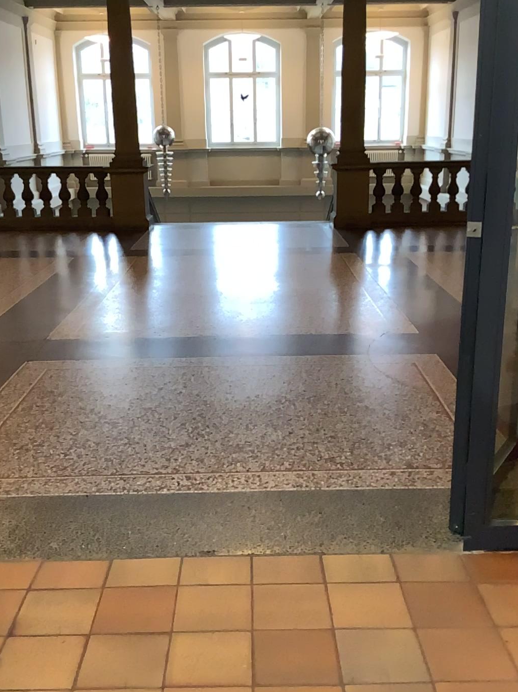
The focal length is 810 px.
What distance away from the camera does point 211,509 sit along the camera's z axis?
3.30m

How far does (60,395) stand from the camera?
4653 millimetres

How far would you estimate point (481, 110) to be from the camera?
2590 millimetres

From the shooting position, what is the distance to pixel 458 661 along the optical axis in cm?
235

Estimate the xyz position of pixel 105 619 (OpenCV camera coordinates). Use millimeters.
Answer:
(-488, 869, 2560)

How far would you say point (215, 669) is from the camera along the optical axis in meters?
2.33

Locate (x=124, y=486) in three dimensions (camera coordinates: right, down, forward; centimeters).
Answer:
(-59, 61, 351)

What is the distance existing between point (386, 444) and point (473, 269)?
4.63ft

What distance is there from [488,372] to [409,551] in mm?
735

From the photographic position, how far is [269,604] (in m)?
2.64

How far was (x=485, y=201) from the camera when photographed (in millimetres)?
2632

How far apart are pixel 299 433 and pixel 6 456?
56.3 inches

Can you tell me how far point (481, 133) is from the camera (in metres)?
2.62

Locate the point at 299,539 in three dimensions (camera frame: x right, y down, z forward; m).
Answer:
(0.15, 0.73, 3.05)

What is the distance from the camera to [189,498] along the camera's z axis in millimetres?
3400
